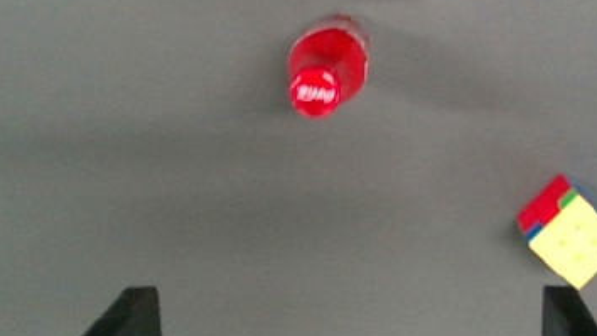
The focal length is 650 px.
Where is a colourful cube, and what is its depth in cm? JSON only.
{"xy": [574, 238], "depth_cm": 50.9}
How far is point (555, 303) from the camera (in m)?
0.13
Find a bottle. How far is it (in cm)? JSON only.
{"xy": [328, 58], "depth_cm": 38.2}
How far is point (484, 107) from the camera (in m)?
0.55
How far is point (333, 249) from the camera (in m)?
0.57
